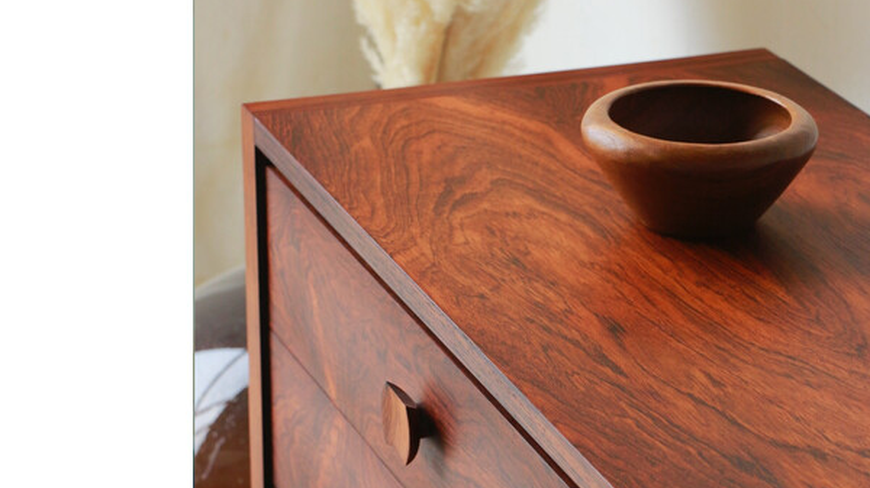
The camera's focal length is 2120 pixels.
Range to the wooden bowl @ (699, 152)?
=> 120.0 centimetres.
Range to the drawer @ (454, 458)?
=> 121.7 centimetres.
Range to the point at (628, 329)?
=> 116.7 centimetres.
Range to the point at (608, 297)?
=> 119.9 centimetres.
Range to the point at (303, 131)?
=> 140.8 centimetres.
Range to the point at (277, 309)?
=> 147.7 centimetres.
